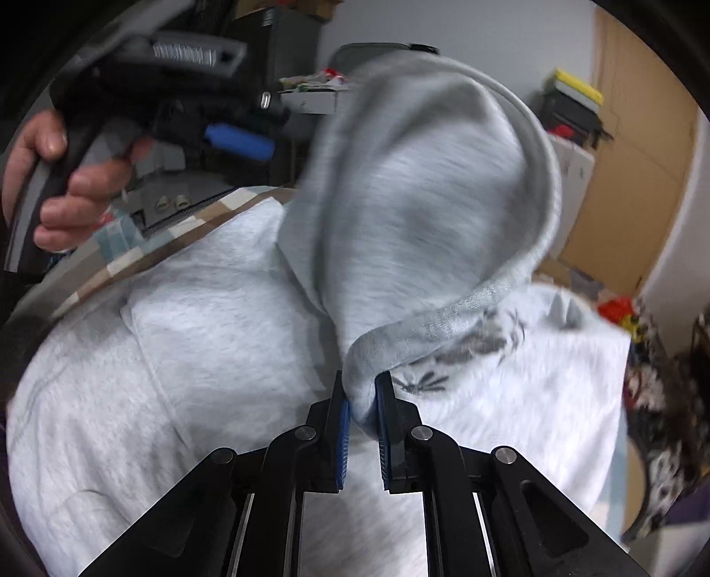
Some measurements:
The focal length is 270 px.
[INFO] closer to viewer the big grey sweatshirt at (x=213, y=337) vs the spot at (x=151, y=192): The big grey sweatshirt at (x=213, y=337).
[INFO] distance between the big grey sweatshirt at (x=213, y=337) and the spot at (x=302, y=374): 3 in.
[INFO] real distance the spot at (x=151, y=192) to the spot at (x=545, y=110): 107 in.
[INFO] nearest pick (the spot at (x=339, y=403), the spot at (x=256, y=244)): The spot at (x=339, y=403).
